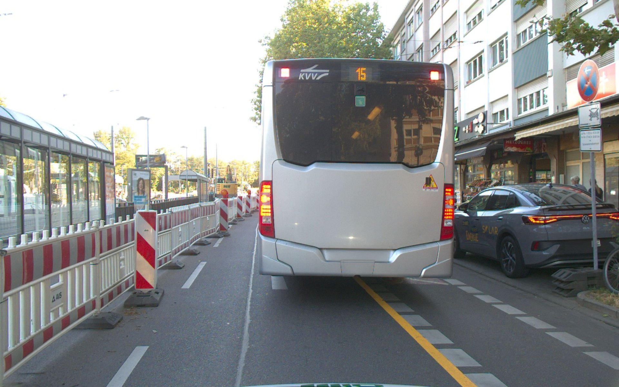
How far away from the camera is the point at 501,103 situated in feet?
84.0

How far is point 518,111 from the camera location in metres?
23.1

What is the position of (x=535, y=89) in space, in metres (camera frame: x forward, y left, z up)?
(21.44, -9.11, 3.95)

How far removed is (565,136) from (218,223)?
13080 millimetres

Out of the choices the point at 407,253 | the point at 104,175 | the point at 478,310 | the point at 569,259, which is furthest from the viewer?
the point at 104,175

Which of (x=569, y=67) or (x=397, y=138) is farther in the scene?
(x=569, y=67)

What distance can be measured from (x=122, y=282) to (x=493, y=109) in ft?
76.8

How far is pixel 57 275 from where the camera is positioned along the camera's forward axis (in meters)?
4.70

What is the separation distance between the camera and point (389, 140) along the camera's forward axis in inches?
254

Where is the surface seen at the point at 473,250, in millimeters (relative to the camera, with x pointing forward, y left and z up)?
(11169, -3418, -1220)

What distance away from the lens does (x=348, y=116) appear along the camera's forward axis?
21.4ft

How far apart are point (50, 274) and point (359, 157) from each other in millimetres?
3615

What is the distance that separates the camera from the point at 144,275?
7.06 meters

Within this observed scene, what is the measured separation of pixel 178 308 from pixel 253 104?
37.8 meters

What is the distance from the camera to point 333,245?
6.44 m

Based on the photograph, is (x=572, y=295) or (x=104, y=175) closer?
(x=572, y=295)

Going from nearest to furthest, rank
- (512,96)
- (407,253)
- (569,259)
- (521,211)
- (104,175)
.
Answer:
1. (407,253)
2. (569,259)
3. (521,211)
4. (104,175)
5. (512,96)

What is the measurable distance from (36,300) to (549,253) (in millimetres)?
7436

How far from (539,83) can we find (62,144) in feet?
58.2

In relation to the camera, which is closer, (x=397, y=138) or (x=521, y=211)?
(x=397, y=138)

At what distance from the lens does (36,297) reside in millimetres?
4265

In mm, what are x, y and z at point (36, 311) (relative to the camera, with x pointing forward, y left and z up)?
(4241, 2266, -939)

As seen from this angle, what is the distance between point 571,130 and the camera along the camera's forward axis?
18.4 meters
